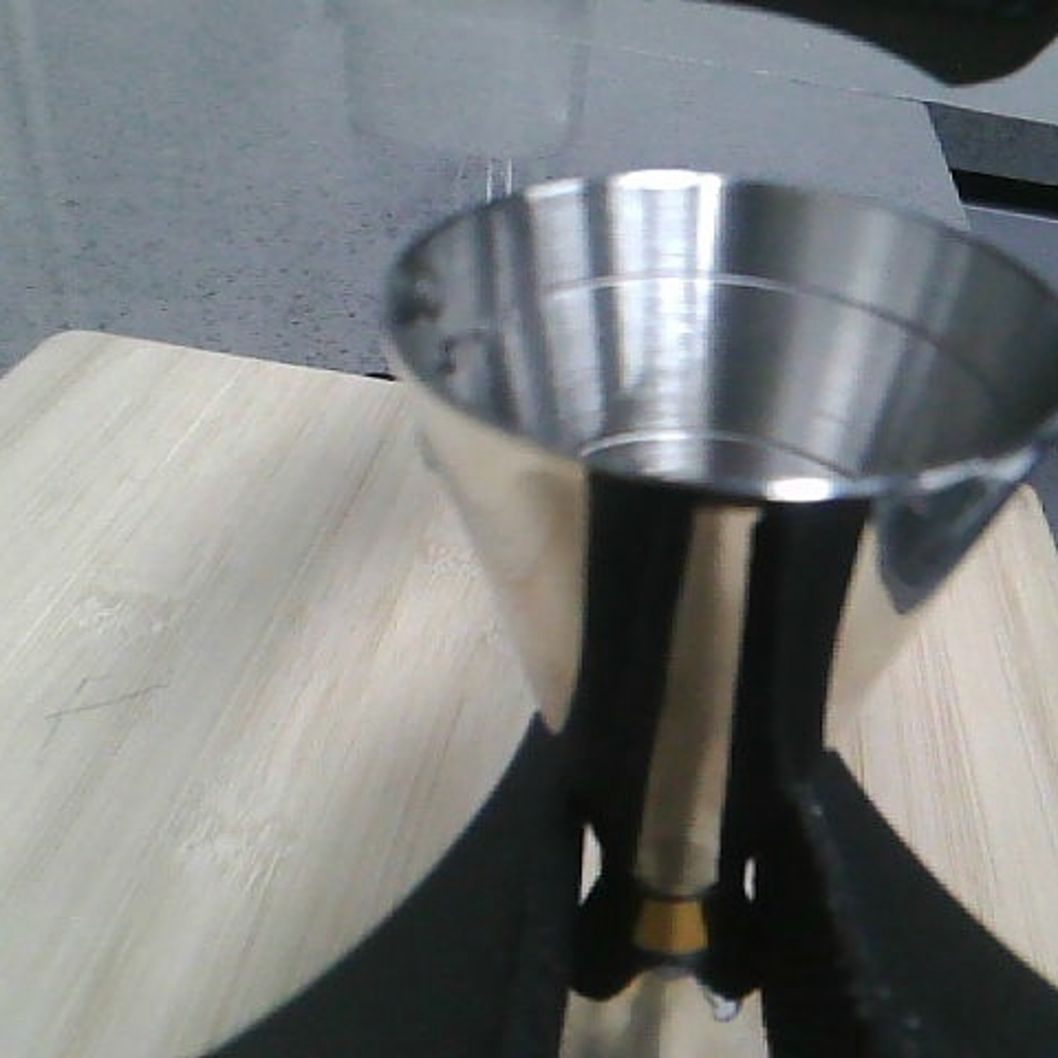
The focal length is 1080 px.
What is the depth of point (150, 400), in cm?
28.0
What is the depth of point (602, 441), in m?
0.125
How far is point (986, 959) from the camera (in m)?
0.071
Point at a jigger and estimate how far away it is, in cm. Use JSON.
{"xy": [726, 408], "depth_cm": 12.7}
